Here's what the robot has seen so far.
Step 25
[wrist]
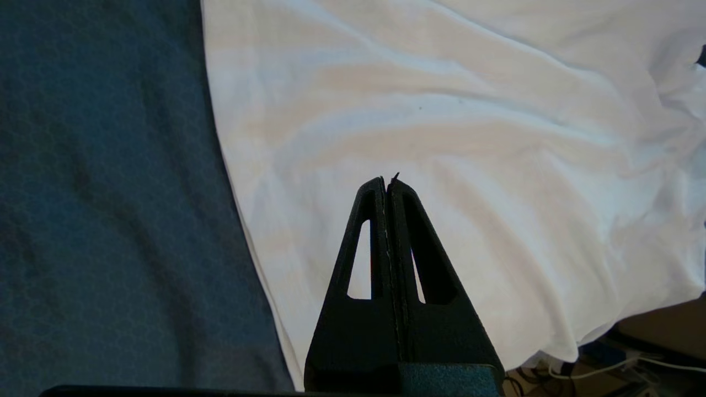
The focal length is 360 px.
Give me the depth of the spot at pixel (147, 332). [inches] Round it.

7

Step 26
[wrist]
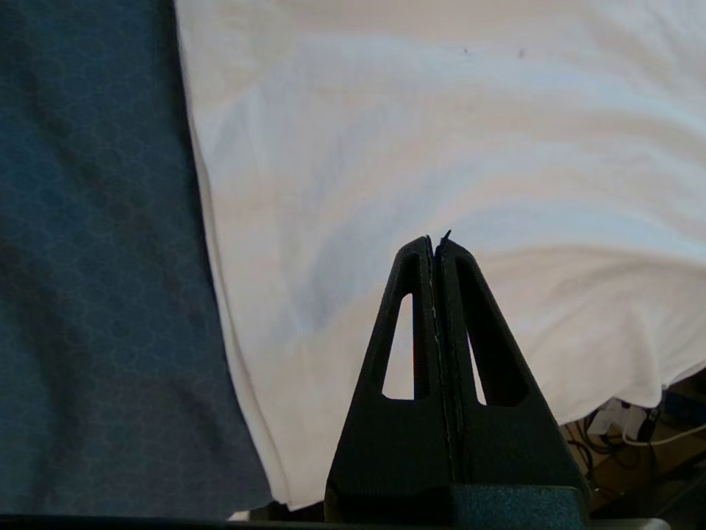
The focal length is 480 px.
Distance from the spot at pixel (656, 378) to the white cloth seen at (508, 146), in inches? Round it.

9

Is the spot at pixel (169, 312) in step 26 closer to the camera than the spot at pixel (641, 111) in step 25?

yes

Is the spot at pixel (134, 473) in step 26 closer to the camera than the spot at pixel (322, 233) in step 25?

yes

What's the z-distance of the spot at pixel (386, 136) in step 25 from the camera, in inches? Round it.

10

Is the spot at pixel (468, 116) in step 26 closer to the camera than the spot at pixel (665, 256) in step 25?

yes

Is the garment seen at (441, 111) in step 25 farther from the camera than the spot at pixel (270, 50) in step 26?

yes

